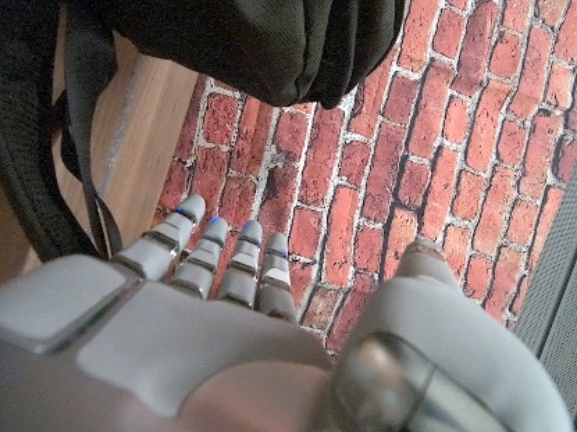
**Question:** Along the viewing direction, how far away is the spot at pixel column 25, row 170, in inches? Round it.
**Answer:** Maybe 6 inches.

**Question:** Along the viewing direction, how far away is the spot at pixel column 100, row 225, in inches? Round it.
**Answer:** Maybe 8 inches.

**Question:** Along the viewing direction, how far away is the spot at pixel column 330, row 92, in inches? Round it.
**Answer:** Maybe 9 inches.

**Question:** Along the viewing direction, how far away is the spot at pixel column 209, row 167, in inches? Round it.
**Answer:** Maybe 22 inches.

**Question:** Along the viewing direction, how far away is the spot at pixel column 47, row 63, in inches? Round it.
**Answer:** Maybe 6 inches.

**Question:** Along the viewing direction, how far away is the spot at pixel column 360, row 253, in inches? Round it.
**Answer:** Maybe 24 inches.

